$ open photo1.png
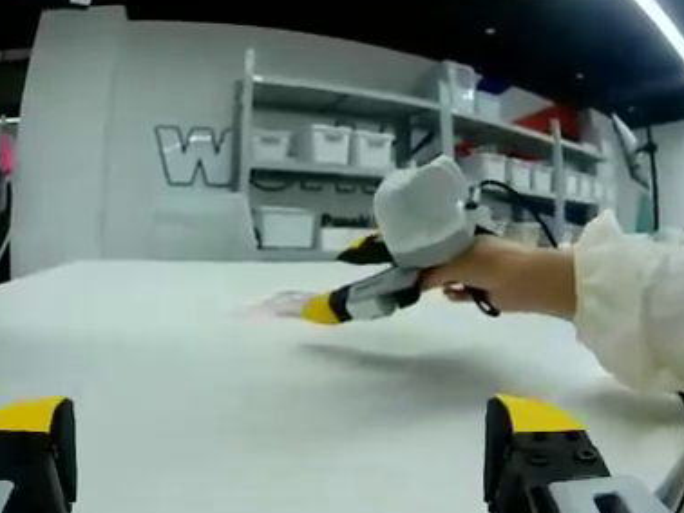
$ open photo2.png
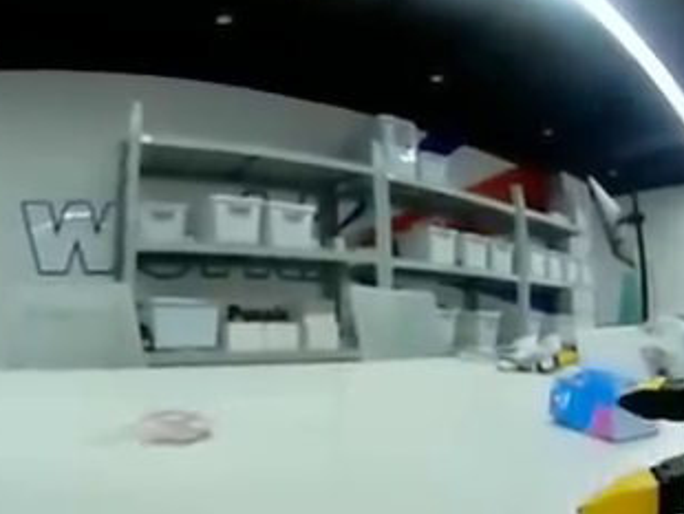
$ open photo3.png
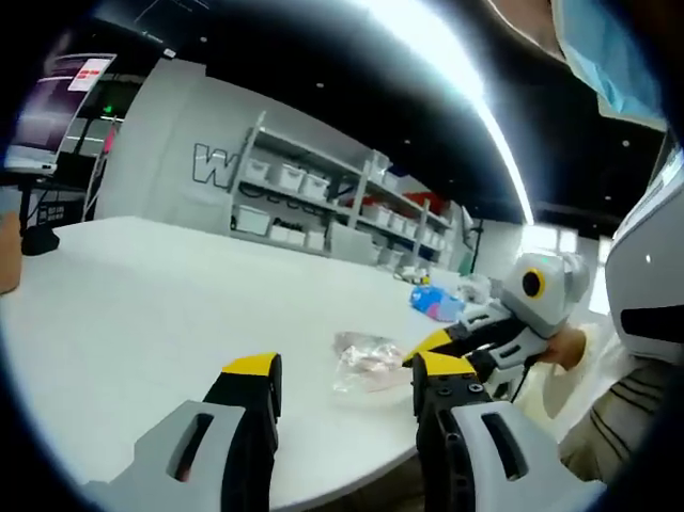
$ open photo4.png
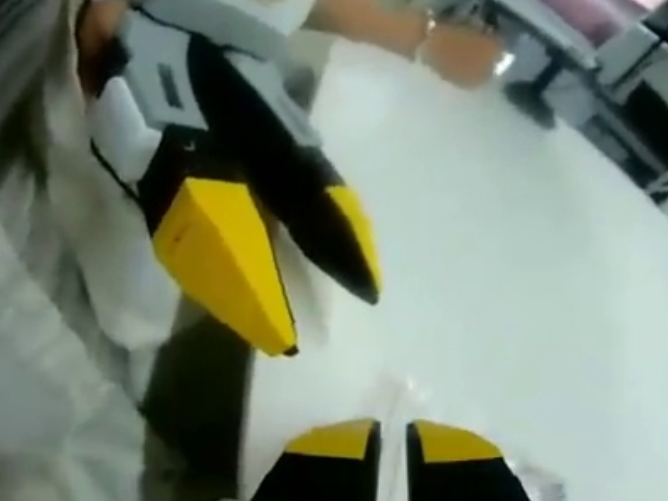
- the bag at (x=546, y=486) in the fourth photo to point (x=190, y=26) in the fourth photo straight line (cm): 29
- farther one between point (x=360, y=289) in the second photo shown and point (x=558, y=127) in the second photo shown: point (x=558, y=127) in the second photo shown
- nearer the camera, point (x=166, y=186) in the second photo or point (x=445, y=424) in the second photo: point (x=445, y=424) in the second photo
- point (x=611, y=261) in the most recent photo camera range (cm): 33
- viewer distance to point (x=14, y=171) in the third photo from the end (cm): 237
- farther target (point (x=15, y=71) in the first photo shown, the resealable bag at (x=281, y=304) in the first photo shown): point (x=15, y=71) in the first photo shown
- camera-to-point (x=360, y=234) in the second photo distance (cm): 373
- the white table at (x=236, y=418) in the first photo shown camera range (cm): 22
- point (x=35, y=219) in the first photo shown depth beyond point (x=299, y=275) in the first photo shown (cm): 110
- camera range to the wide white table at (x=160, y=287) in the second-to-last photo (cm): 24
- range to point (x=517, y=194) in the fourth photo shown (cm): 30
